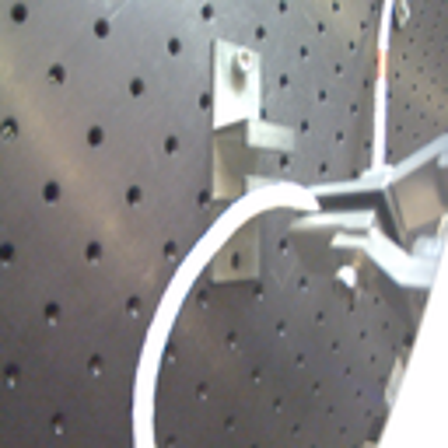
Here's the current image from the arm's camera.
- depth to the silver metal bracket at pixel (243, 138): 14.9 cm
